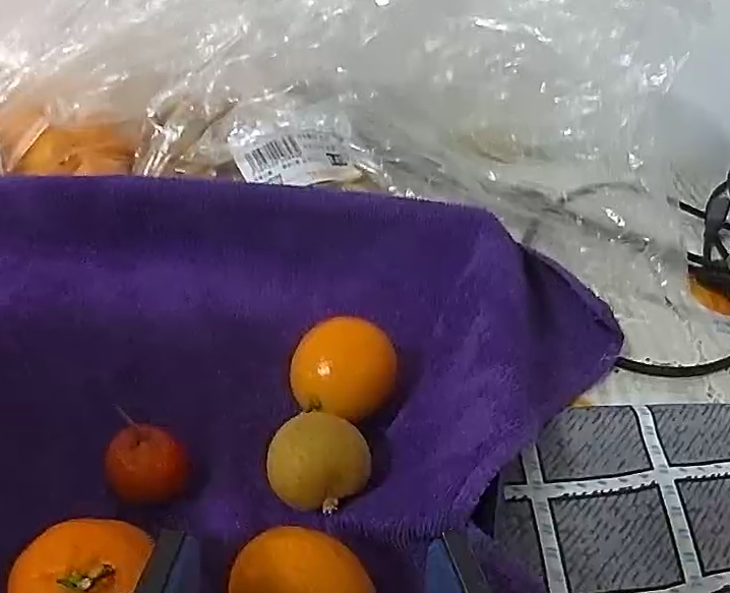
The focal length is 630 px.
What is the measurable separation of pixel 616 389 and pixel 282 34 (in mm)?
227

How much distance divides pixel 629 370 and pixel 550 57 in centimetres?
16.0

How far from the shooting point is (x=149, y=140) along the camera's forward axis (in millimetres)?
297

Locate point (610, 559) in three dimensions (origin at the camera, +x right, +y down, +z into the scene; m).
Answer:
(0.072, 0.072, 0.158)

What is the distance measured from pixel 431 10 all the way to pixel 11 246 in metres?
0.23

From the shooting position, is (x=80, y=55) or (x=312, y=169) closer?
(x=312, y=169)

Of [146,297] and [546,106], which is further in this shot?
[546,106]

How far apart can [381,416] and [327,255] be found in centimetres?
7.4

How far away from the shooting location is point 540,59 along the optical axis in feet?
0.95

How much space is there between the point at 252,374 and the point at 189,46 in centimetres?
20.0

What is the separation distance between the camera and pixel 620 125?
29.9 centimetres

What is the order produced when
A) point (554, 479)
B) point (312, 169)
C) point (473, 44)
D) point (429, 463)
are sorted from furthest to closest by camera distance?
point (473, 44), point (312, 169), point (554, 479), point (429, 463)

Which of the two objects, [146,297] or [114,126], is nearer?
[146,297]

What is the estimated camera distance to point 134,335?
0.22 meters

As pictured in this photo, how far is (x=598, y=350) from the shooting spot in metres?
0.22

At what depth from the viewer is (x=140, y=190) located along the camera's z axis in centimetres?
24.6

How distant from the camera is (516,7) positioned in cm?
27.3

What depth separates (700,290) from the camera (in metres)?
0.27

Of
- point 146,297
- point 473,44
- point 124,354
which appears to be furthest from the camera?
point 473,44

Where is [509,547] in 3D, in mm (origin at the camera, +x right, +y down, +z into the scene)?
(42, 69, 163)

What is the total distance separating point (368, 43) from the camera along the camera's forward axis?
0.941 feet

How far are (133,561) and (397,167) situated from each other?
195 millimetres

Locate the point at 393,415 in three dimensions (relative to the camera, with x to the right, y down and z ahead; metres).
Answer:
(0.009, 0.036, 0.188)
